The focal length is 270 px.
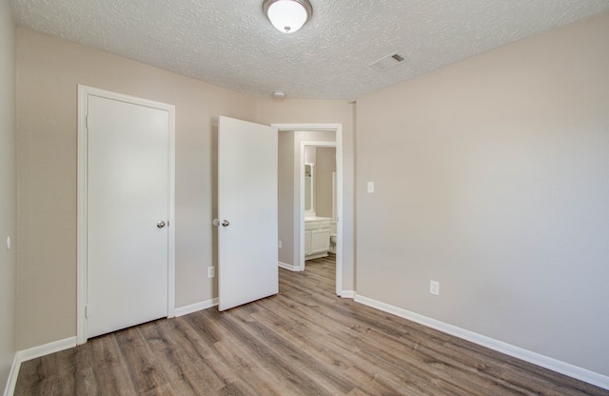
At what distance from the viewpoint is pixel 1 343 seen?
1.45 metres

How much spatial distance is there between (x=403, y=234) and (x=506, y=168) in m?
1.02

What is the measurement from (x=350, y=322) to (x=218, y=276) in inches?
55.8

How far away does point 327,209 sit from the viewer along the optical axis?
5.53 m

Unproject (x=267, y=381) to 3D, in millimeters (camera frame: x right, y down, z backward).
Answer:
(-235, 1176, -1741)

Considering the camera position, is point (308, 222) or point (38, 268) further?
point (308, 222)

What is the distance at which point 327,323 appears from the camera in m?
2.54

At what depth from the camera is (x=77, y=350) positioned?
205 cm

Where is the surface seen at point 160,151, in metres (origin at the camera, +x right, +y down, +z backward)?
(-1.34, -0.43, -2.53)

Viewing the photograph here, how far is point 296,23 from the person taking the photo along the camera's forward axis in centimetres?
166

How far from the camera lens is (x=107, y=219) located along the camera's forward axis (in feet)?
7.40

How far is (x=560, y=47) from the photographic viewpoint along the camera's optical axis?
1.86m

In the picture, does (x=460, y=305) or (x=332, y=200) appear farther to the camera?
(x=332, y=200)

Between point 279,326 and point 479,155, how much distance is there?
2.26 metres

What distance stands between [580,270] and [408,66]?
77.8 inches

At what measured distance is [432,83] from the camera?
2.49 meters

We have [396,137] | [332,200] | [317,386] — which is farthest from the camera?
[332,200]

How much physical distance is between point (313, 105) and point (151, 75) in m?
1.69

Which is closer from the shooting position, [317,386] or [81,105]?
[317,386]

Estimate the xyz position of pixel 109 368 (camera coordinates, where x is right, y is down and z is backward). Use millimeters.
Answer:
(-1329, 1166, -1852)

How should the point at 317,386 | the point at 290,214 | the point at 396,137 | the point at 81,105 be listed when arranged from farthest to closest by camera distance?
the point at 290,214 > the point at 396,137 > the point at 81,105 > the point at 317,386

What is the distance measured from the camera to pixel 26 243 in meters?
1.93

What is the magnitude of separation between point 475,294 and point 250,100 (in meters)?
3.01
